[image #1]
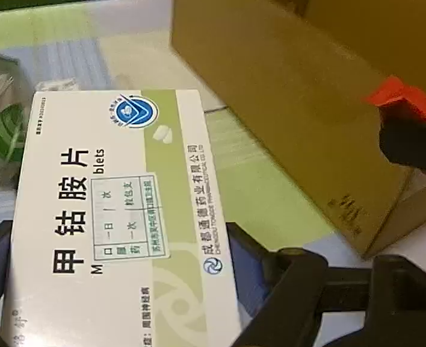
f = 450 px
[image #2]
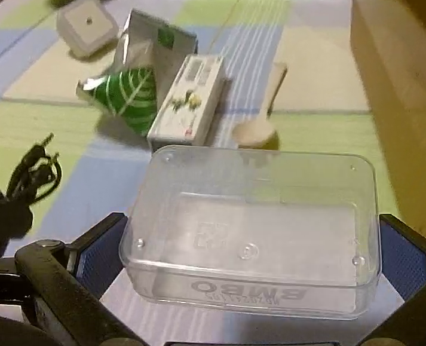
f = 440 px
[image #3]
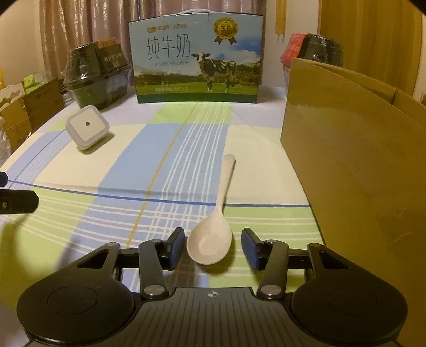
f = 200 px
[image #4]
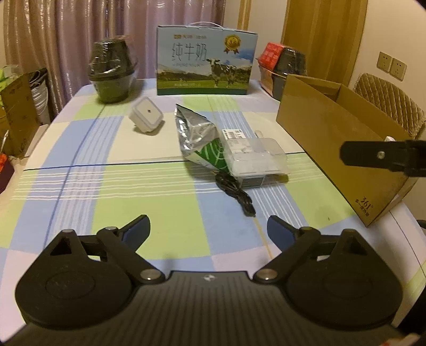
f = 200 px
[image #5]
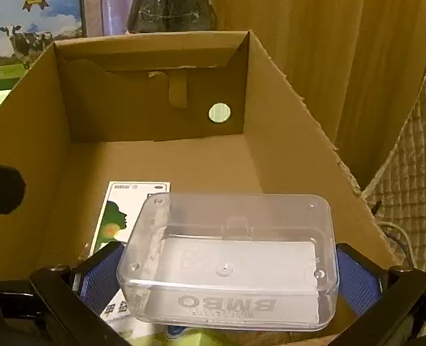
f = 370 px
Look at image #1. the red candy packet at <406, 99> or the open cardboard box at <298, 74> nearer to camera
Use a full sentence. For the red candy packet at <406, 99> versus the open cardboard box at <298, 74>, closer to the camera is the red candy packet.
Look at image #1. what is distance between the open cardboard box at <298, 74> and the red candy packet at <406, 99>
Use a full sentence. The direct distance between the open cardboard box at <298, 74> and the red candy packet at <406, 99> works out to 0.163 m.
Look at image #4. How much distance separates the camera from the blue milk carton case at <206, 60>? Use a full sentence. The scene depth at the blue milk carton case at <206, 60> is 0.480 m.
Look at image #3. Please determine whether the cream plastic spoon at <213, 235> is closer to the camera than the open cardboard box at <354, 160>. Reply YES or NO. NO
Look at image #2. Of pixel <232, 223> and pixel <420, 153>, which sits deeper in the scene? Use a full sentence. Depth comparison of pixel <232, 223> and pixel <420, 153>: the farther is pixel <420, 153>.
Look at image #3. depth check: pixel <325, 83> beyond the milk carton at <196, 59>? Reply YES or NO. NO
